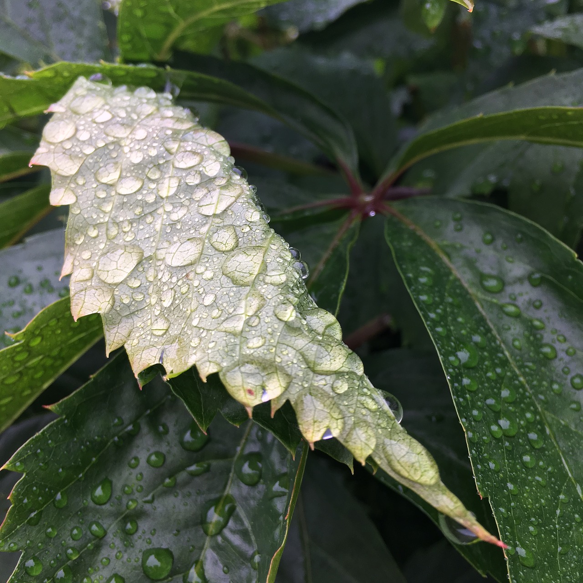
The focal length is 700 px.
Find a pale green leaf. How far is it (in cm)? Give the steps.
Location: (207, 273)
Endpoints: (53, 105), (487, 539)
Span in pixels = sqrt((487 - 53)^2 + (539 - 105)^2) = 614 px
Physical span ≈ 7.9 cm
Distance = focal length * physical span / span in pixels = 700 * 7.9 / 614 = 9.0 cm
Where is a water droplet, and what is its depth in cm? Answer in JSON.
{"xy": [217, 514], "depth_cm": 10.3}
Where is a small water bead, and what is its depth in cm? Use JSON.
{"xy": [456, 531], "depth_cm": 9.7}
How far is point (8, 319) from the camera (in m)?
0.115
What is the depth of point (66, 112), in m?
0.103
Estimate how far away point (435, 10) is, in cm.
12.3
